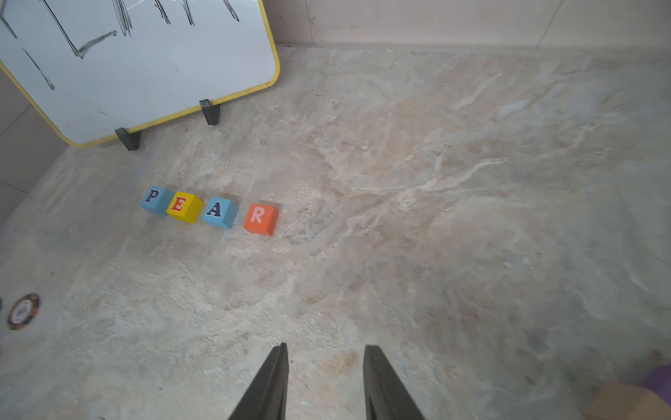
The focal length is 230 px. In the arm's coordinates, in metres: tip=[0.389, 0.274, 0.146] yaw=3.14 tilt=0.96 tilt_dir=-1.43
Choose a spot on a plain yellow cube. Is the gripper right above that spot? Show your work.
Plain yellow cube: at (185, 206)
Spot straight below the gripper: (355, 356)
Gap right in the image ≈ -0.202 m
Gap up in the image ≈ 0.153 m
Image right, in the arm's axes = (cos(yaw), sin(yaw)) = (cos(3.14), sin(3.14)) = (-1.000, 0.002)
Image up, in the arm's axes = (-sin(yaw), cos(yaw)) = (-0.002, -1.000)
Move = gap right · image right + gap up · image up = -0.202 · (-1.000, 0.002) + 0.153 · (-0.002, -1.000) = (0.202, -0.153) m
Target = tip + move = (0.389, 0.274) + (0.202, -0.153) = (0.591, 0.121) m
Length of the move = √(0.202² + (-0.153)²) = 0.253 m
Lined up (within 0.02 m)? 0.253 ≥ 0.02, so no
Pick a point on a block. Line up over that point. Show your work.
Block: at (262, 216)
Spot straight below the gripper: (355, 356)
Gap right in the image ≈ -0.098 m
Gap up in the image ≈ 0.131 m
Image right, in the arm's axes = (cos(yaw), sin(yaw)) = (cos(3.14), sin(3.14)) = (-1.000, 0.002)
Image up, in the arm's axes = (-sin(yaw), cos(yaw)) = (-0.002, -1.000)
Move = gap right · image right + gap up · image up = -0.098 · (-1.000, 0.002) + 0.131 · (-0.002, -1.000) = (0.098, -0.131) m
Target = tip + move = (0.389, 0.274) + (0.098, -0.131) = (0.487, 0.143) m
Length of the move = √(0.098² + (-0.131)²) = 0.164 m
Already lined up (within 0.02 m)? 0.164 ≥ 0.02, so no
